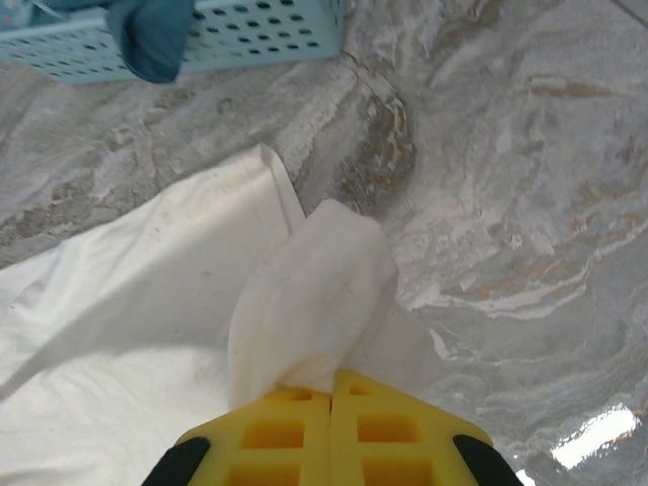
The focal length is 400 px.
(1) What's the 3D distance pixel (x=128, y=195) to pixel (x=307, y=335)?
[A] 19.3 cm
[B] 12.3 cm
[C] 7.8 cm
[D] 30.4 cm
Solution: [D] 30.4 cm
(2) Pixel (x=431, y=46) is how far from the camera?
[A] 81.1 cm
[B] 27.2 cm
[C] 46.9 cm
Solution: [B] 27.2 cm
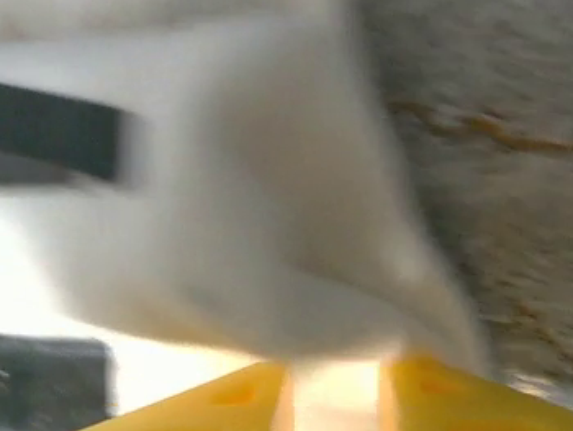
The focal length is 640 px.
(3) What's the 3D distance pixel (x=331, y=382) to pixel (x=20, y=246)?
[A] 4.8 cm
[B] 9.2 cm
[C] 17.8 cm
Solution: [A] 4.8 cm
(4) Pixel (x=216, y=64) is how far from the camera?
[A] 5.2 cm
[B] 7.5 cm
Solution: [B] 7.5 cm
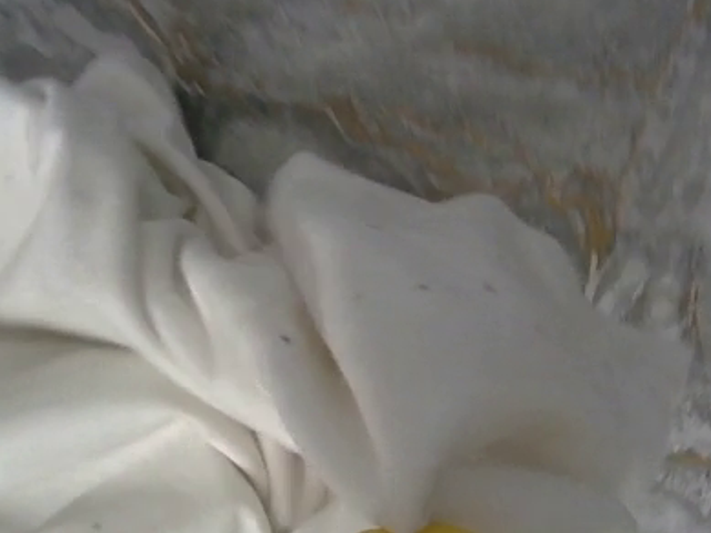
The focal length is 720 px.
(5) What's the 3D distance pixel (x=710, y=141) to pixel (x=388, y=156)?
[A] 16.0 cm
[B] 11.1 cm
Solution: [B] 11.1 cm
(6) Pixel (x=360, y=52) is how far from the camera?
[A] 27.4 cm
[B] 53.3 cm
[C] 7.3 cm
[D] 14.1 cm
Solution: [A] 27.4 cm
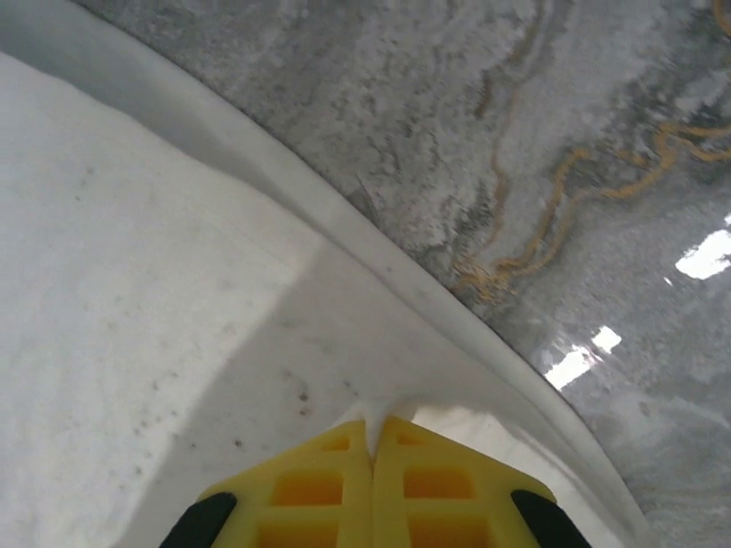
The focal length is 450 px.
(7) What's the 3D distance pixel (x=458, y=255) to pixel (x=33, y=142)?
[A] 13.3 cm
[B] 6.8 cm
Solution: [A] 13.3 cm
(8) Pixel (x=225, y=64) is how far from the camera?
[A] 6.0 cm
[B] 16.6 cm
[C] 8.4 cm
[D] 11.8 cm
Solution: [D] 11.8 cm
